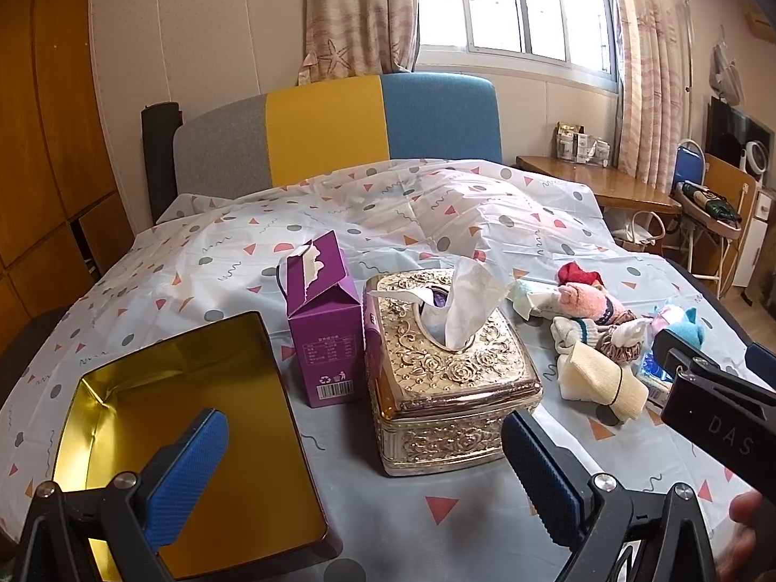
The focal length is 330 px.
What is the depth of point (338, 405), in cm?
32.5
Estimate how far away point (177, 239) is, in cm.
76.5
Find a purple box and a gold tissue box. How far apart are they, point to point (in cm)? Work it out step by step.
Purple box: at (326, 324), depth: about 26.4 cm
Gold tissue box: at (442, 403), depth: about 20.2 cm
Gap in the image plane: about 9.4 cm
Depth gap = 26.4 - 20.2 = 6.2 cm
Distance = sqrt(gap in the image plane^2 + depth gap^2) = sqrt(9.4^2 + 6.2^2) = 11.3 cm
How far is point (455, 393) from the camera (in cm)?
20.3
